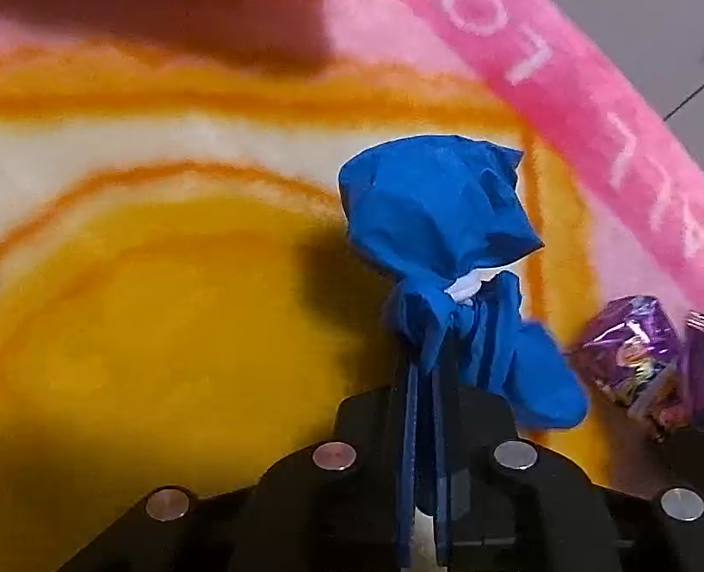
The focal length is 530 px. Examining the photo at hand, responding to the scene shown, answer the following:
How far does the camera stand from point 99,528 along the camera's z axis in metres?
0.104

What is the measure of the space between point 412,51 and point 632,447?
178 millimetres

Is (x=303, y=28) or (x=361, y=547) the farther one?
(x=303, y=28)

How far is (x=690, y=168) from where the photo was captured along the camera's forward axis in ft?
0.844

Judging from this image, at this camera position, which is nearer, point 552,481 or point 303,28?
point 552,481

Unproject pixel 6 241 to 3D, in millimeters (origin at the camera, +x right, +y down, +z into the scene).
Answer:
(-93, -9, 119)

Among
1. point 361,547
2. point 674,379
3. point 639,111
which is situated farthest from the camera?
point 639,111

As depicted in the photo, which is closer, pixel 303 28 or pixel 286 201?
pixel 286 201

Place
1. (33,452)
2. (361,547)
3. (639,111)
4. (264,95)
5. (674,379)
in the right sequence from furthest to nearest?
(639,111)
(264,95)
(674,379)
(33,452)
(361,547)

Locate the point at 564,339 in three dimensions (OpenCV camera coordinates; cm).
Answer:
(7.2, 2.0, 17.2)

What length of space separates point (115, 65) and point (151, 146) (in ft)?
0.116

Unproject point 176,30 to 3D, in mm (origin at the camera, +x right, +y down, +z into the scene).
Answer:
(-64, -87, 164)

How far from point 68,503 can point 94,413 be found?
23mm

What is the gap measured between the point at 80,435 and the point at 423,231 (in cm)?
9.3

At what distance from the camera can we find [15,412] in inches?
4.19

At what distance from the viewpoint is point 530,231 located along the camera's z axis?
0.409 ft

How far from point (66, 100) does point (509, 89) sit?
0.589ft

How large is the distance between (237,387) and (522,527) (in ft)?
0.266

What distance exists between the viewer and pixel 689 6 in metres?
0.536

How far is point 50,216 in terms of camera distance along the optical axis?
0.127 metres

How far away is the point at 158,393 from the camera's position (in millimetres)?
122

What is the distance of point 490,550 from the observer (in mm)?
67

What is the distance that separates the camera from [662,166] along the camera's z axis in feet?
0.799
